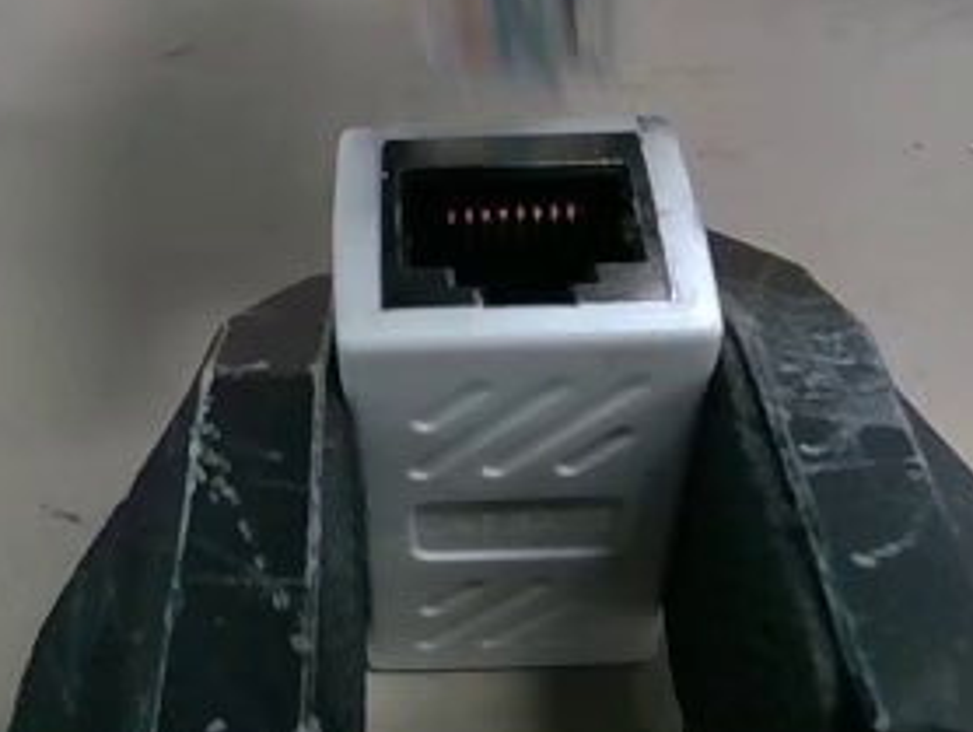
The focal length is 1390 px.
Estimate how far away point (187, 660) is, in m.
0.061
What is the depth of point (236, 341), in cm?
7.9
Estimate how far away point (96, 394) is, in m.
0.104
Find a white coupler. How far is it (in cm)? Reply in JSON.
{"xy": [519, 387], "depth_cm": 7.6}
